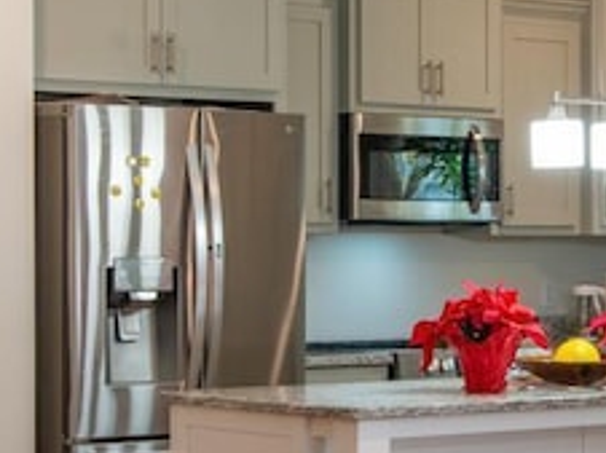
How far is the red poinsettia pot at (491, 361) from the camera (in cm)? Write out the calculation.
Edges: (494, 329), (494, 395)
Actual size ≈ 16.6 cm
Size in pixels = 395 - 329 = 66 px
Focal length ≈ 2150 px
Distance from the camera = focal length * actual size / size in pixels = 2150 * 16.6 / 66 = 540.8 cm
